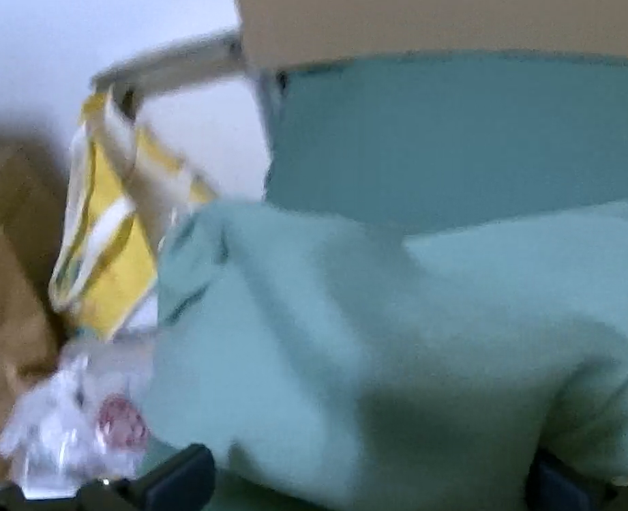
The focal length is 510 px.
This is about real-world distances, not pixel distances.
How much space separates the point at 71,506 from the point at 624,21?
45.6 cm

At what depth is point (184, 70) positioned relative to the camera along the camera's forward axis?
567 mm

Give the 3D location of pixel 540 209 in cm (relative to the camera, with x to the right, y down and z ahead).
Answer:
(10.7, -2.5, 22.3)

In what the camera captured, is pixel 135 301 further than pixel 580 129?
Yes

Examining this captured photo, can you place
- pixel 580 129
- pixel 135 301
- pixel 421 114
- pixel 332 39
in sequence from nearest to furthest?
pixel 580 129, pixel 421 114, pixel 332 39, pixel 135 301

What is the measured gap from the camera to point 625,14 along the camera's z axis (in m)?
0.321

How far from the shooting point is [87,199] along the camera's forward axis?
21.04 inches

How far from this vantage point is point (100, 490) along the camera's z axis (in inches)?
3.35

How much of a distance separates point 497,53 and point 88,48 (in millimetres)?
517

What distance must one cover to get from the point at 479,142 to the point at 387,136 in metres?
0.061

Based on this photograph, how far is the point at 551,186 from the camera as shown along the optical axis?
0.235m

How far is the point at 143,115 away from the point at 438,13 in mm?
402

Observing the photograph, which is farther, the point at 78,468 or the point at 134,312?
the point at 134,312

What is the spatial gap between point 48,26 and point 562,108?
0.654m

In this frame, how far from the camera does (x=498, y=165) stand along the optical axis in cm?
26.3

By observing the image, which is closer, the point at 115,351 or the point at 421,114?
the point at 421,114

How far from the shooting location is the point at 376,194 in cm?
26.9

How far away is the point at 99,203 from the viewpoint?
0.531m

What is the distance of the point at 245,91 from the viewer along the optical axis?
1.856 feet

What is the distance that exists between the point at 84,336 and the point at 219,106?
32.4 centimetres

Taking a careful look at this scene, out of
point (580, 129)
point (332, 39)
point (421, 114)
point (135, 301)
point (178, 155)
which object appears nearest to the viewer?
point (580, 129)

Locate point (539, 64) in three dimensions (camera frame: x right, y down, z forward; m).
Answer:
(0.174, -0.159, 0.354)

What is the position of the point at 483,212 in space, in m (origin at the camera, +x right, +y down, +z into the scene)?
(0.081, -0.022, 0.233)
